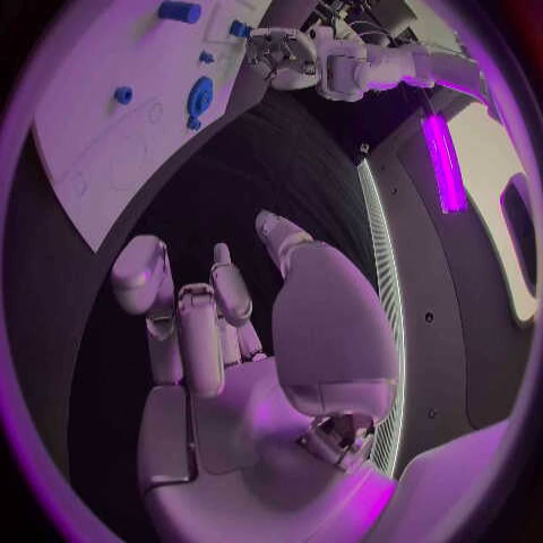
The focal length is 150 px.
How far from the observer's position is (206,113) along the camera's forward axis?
0.240 meters

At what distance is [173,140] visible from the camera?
19.6cm
